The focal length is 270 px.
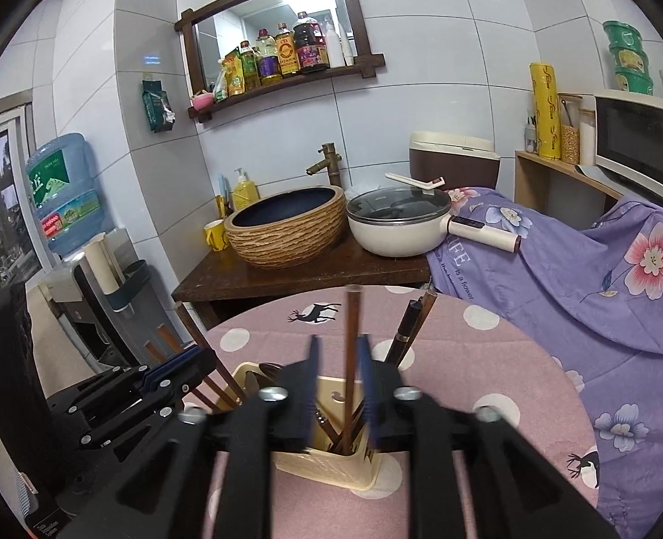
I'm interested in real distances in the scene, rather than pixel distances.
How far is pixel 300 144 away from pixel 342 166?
18.2cm

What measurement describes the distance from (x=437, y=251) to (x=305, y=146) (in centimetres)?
63.0

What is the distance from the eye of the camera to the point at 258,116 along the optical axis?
885 millimetres

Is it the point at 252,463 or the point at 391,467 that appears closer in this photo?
the point at 252,463

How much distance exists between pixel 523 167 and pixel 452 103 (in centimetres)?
38.9

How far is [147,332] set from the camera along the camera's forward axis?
805mm

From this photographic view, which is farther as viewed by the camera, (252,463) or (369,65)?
(369,65)

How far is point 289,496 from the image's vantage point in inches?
9.39

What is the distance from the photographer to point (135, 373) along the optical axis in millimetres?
129

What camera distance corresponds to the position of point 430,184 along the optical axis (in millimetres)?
634

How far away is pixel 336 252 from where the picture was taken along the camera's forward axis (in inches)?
30.06

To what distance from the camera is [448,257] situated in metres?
0.62

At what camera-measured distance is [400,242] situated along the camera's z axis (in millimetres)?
610

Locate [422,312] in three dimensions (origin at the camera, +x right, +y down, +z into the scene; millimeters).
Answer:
(48, 23, 135)

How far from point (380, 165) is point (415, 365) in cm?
78.0

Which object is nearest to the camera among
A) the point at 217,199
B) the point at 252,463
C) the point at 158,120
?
the point at 252,463

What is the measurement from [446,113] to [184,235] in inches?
41.76

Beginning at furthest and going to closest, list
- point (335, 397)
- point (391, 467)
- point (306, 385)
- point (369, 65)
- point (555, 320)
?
point (369, 65)
point (555, 320)
point (391, 467)
point (335, 397)
point (306, 385)

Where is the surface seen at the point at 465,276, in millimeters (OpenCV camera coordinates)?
(321, 15, 589)

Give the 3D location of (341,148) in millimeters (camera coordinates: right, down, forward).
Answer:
(36, -449, 927)

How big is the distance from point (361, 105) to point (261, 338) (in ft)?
2.74

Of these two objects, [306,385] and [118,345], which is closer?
[306,385]

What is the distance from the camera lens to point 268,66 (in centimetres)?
70.5
